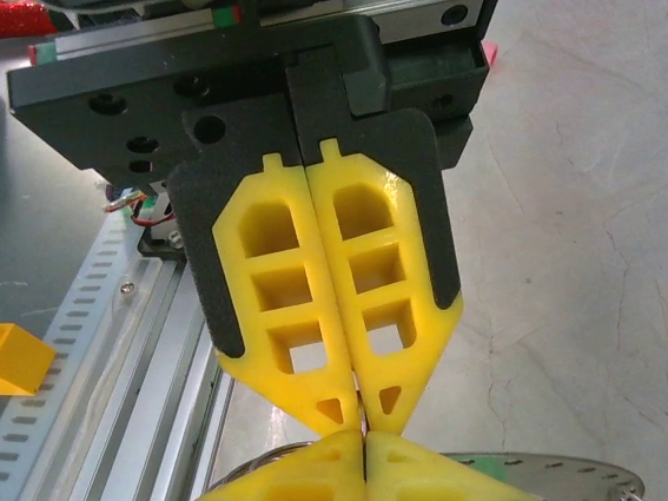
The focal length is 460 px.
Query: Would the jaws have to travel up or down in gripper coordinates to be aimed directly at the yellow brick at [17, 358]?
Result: Move the gripper down.
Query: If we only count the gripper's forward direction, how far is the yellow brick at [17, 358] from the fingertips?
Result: Roughly 16.1 centimeters.
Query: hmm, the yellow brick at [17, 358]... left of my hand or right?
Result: From what I can see, left.
